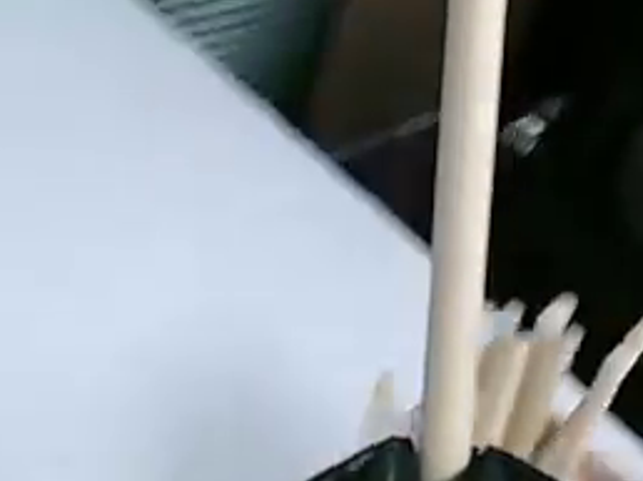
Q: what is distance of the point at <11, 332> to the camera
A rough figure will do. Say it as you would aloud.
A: Four hundred seventy-four millimetres
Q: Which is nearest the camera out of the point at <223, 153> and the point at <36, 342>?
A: The point at <36, 342>
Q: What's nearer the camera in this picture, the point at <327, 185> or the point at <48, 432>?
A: The point at <48, 432>
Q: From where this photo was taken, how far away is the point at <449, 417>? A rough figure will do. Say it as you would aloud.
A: One hundred thirty-nine millimetres
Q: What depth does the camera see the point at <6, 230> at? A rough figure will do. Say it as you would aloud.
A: Five hundred sixteen millimetres
